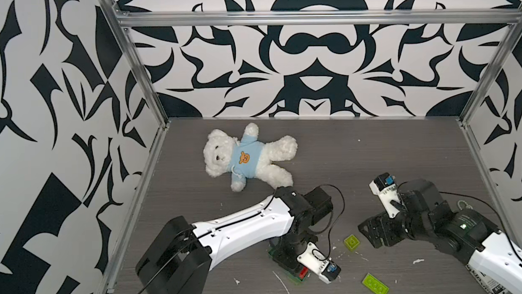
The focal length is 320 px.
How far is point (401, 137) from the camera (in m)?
1.229
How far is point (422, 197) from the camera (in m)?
0.576
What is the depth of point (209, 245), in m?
0.463
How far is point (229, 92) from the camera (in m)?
1.180
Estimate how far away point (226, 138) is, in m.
1.041
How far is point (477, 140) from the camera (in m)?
1.221
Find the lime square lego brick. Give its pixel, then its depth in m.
(351, 242), 0.902 m
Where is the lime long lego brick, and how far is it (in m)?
(373, 284), 0.842 m
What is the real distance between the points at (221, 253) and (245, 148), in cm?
57.4
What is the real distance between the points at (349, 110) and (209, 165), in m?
0.573
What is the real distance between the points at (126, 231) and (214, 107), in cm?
52.2
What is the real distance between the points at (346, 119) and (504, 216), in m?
0.628
